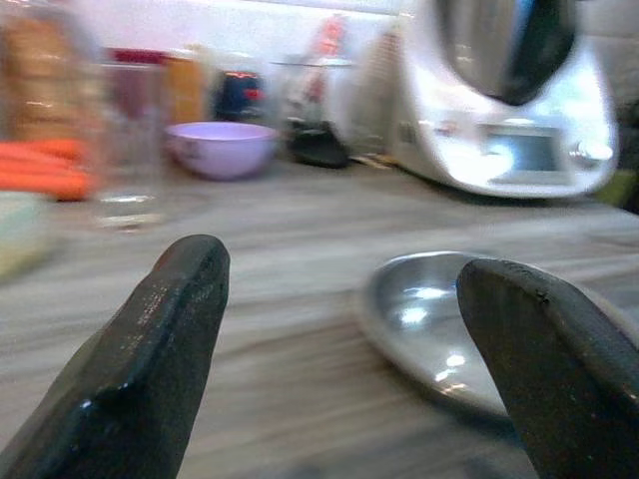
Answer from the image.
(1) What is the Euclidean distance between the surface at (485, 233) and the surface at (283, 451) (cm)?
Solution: approx 33.7 cm
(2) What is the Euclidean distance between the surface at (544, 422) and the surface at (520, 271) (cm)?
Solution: approx 3.0 cm
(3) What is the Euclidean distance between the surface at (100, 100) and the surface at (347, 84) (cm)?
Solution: approx 44.2 cm
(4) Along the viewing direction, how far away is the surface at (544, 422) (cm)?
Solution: The depth is 7.1 cm.
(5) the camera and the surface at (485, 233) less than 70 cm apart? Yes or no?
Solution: yes
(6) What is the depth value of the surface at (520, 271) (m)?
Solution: It's roughly 0.086 m from the lens.
